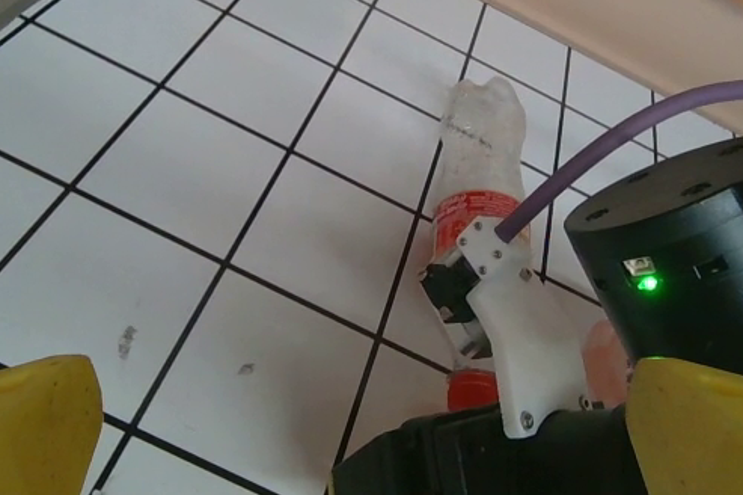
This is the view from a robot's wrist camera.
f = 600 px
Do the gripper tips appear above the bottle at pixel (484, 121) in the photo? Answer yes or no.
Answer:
No.
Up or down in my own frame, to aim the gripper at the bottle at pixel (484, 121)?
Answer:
Down.
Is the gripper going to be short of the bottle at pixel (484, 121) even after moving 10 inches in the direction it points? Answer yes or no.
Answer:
Yes.
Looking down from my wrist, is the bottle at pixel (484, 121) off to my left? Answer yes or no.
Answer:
No.
